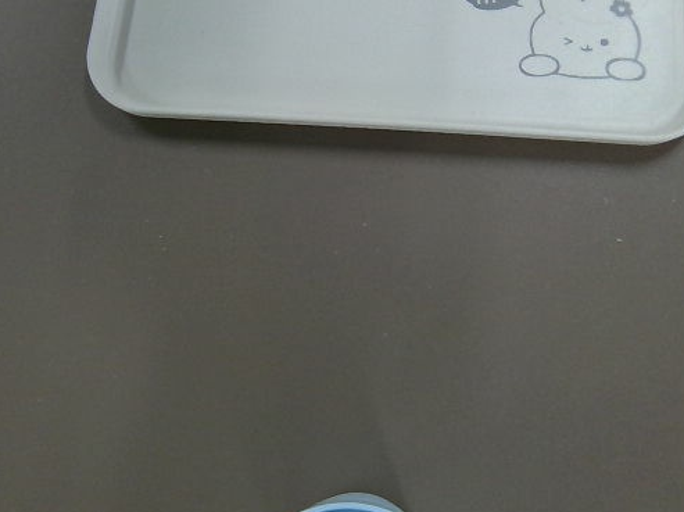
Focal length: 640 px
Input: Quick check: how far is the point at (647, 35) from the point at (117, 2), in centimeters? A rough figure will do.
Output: 27 centimeters
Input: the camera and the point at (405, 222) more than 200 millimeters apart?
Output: yep
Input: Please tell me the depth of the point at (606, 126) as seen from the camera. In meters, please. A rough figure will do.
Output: 0.31 meters
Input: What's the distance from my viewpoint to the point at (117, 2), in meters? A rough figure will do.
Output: 0.33 meters
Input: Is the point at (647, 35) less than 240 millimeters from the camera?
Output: nope
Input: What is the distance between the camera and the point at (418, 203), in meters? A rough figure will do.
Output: 0.31 meters
